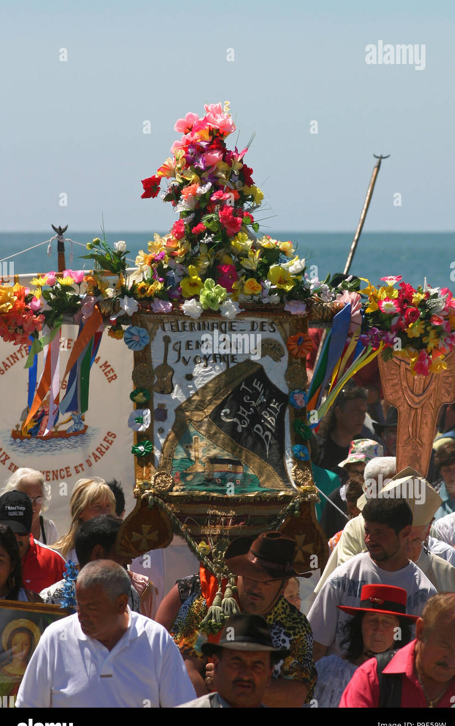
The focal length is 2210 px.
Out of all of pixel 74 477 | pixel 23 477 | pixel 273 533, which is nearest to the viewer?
pixel 273 533

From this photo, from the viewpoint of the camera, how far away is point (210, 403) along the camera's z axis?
12.5 metres

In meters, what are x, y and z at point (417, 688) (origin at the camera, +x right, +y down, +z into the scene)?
(0.80, 1.37, 9.28)

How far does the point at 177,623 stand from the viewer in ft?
38.8

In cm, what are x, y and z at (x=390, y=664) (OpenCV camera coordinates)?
(69, 128, 935)

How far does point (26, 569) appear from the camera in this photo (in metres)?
12.3

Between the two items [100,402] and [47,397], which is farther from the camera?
[100,402]

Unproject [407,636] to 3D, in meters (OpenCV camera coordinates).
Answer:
(0.89, 1.35, 10.87)

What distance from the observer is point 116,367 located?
17.0m

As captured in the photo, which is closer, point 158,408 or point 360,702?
point 360,702

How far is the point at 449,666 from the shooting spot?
9236mm

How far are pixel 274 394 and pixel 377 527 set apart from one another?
1302 mm

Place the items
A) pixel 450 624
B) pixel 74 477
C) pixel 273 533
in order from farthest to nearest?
pixel 74 477 > pixel 273 533 > pixel 450 624

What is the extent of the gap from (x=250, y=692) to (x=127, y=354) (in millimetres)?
8598

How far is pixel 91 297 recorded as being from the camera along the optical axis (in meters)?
12.5

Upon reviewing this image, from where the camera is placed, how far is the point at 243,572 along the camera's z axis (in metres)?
11.4

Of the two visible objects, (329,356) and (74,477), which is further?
(74,477)

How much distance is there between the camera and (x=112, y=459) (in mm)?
16780

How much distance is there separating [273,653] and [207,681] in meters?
2.32

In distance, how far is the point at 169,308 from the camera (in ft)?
41.1

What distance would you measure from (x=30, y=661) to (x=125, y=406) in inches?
303

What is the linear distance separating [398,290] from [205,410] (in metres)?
1.45
